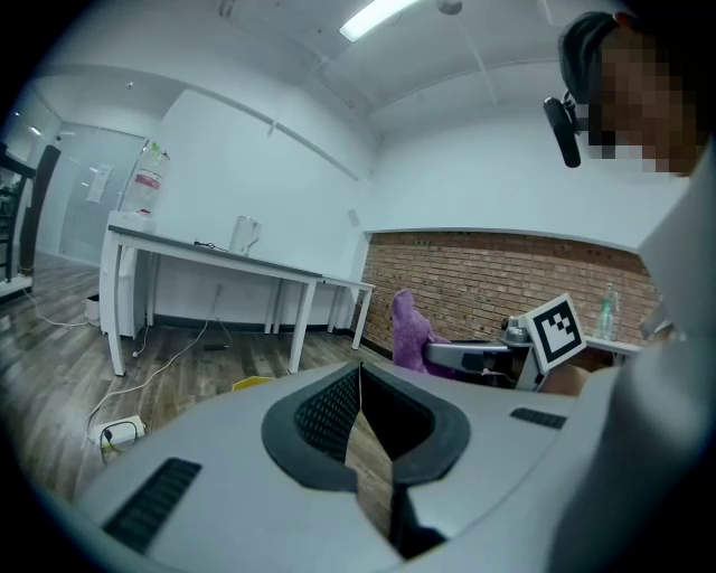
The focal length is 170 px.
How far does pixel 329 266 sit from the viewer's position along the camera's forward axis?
6.574 ft

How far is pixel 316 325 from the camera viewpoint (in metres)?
2.06

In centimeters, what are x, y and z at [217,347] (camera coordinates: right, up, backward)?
(-109.5, -51.3, -104.1)

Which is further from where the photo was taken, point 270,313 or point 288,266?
point 270,313

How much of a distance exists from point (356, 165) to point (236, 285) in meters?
2.07

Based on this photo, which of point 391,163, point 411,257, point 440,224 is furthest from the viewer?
point 391,163

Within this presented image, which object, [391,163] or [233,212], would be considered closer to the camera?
[233,212]

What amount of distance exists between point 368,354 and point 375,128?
325.6 cm

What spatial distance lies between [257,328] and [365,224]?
180.0cm

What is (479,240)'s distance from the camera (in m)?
1.32

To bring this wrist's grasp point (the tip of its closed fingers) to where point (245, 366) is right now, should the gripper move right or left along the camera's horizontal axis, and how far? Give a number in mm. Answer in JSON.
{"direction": "left", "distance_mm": 796}

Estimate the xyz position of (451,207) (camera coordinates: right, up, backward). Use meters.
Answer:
(0.901, 0.719, -1.432)

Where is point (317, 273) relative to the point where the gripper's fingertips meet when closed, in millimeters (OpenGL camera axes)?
(-276, 107, -973)

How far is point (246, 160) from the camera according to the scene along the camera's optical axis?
1.18 meters

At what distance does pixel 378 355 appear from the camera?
1801mm

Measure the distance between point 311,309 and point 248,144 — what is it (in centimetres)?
187.3

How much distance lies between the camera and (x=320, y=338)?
1904 millimetres

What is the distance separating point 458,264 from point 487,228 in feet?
1.35

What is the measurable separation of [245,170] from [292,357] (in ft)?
5.41

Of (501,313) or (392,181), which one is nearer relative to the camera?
(501,313)

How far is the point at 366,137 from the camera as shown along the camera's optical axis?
2.04m

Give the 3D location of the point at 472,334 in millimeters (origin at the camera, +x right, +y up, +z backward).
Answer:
(980, -449, -1248)

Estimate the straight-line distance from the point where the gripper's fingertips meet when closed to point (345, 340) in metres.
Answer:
2.04

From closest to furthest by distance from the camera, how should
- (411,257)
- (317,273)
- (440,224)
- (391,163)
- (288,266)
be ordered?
(288,266) → (317,273) → (440,224) → (411,257) → (391,163)

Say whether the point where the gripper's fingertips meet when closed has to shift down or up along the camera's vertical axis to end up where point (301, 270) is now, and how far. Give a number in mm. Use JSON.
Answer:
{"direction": "up", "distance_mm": 125}

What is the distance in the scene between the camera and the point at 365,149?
6.775 ft

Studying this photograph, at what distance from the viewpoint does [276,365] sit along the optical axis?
112.7 centimetres
